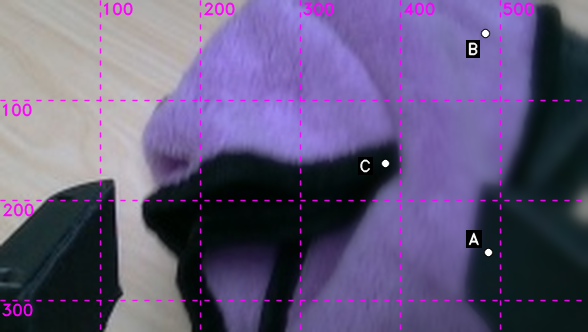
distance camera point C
Point C appears at a camera distance of 14.8 cm.

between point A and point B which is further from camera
Comparing how far point A and point B are from the camera, the farther is point B.

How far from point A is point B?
Point B and point A sit about 10.3 cm from each other.

